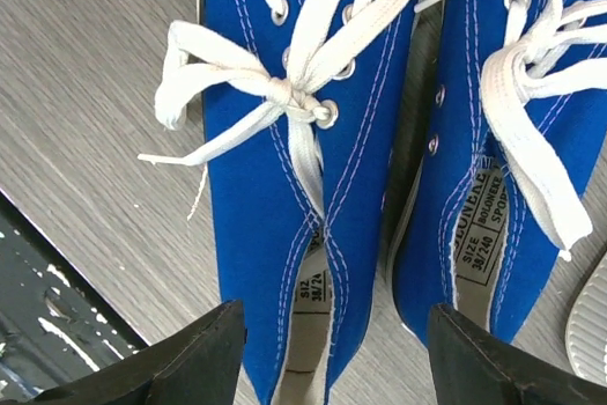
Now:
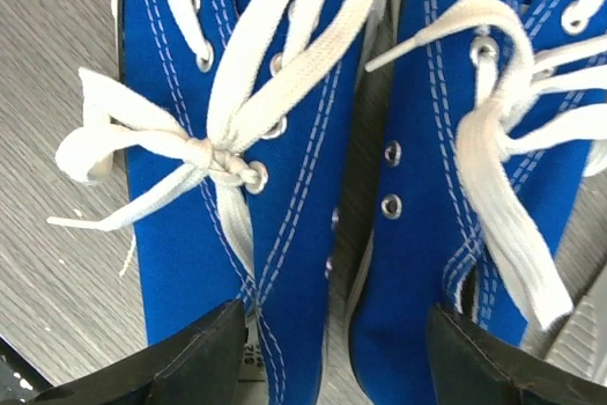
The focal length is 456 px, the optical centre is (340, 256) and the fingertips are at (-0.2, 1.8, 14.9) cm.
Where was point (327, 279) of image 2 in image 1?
[381, 211]
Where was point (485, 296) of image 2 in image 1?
[514, 225]
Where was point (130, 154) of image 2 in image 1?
[211, 98]
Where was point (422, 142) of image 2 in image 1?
[458, 79]
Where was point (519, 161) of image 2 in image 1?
[549, 105]
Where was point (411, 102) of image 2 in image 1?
[452, 45]
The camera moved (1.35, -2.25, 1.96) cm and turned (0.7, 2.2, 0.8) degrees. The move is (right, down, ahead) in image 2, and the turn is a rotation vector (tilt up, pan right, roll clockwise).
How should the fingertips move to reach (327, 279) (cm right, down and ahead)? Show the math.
In image 1: (381, 211)
Lens distortion: small
Corrected for the turn = (381, 211) rotated by (-0.7, -2.2, -0.8) degrees = (363, 216)
Disparity in y = 216 - 279 = -63 px
Pixels from centre = 216 - 256 = -40 px
Depth = (focal length · move down - pixels from centre · move ahead) / disparity = (456 · (-2.25) - (-40) · 1.96) / (-63) = (-1026 - (-78.4)) / (-63) = -947.6 / (-63) = 15.0 cm
Right of the camera = (x - centre x) · depth / focal length = (327 - 340) · 15.0 / 456 = -0.4 cm
Down from the camera = (y - centre y) · depth / focal length = (279 - 256) · 15.0 / 456 = 0.8 cm
Offset = (right, down, depth) - fingertips = (-0.4, 0.8, 15.0) - (-0.2, 1.8, 14.9) = (-0.2, -1.0, 0.1) cm
Would closing now pinch that exact spot? maybe
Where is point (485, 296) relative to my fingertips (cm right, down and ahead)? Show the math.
In image 1: (514, 225)
Lens distortion: small
Corrected for the turn = (514, 225) rotated by (-0.7, -2.2, -0.8) degrees = (494, 229)
Disparity in y = 229 - 296 = -67 px
Pixels from centre = 229 - 256 = -27 px
Depth = (focal length · move down - pixels from centre · move ahead) / disparity = (456 · (-2.25) - (-27) · 1.96) / (-67) = (-1026 - (-52.92)) / (-67) = -973.08 / (-67) = 14.5 cm
Right of the camera = (x - centre x) · depth / focal length = (485 - 340) · 14.5 / 456 = 4.6 cm
Down from the camera = (y - centre y) · depth / focal length = (296 - 256) · 14.5 / 456 = 1.3 cm
Offset = (right, down, depth) - fingertips = (4.6, 1.3, 14.5) - (-0.2, 1.8, 14.9) = (4.8, -0.5, -0.4) cm
Would closing now pinch that exact spot? maybe
